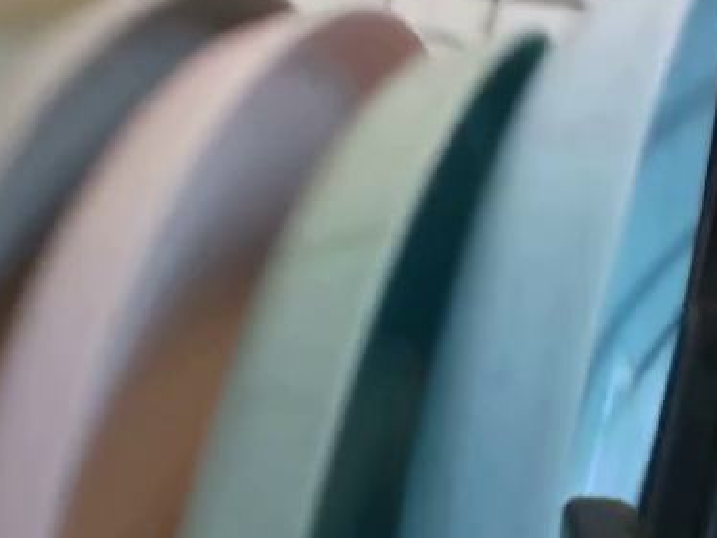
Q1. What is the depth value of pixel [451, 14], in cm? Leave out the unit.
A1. 48.3

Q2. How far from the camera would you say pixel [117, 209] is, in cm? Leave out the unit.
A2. 18.1

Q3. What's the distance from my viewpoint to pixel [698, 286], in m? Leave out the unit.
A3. 0.388

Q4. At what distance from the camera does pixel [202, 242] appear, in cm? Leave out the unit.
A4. 18.7

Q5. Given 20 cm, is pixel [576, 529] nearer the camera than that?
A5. Yes.

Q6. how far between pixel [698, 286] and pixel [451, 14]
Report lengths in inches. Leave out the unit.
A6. 6.5

